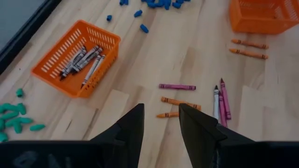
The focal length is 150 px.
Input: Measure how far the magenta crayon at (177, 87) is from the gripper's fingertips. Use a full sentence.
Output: The straight-line distance between the gripper tips and the magenta crayon at (177, 87) is 22.4 cm.
